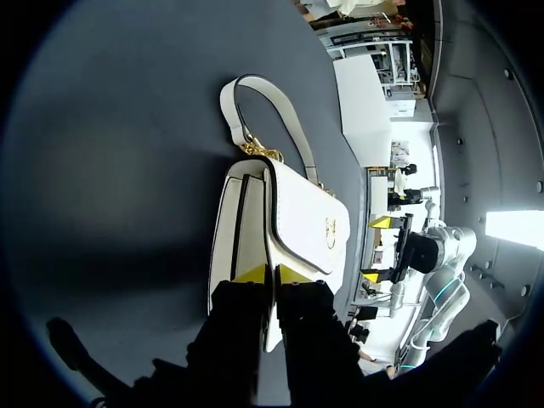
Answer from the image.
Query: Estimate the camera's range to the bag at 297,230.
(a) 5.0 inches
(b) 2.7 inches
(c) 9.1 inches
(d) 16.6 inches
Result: (a)
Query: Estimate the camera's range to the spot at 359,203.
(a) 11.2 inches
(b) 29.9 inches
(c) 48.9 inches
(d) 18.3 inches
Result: (b)
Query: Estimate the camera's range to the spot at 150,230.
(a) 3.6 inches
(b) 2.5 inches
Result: (a)
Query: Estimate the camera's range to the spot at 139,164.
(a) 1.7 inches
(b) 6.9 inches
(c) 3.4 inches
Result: (c)
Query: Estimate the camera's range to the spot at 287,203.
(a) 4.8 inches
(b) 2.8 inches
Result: (a)
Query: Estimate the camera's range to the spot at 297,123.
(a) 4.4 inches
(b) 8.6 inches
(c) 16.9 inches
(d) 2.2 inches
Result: (b)
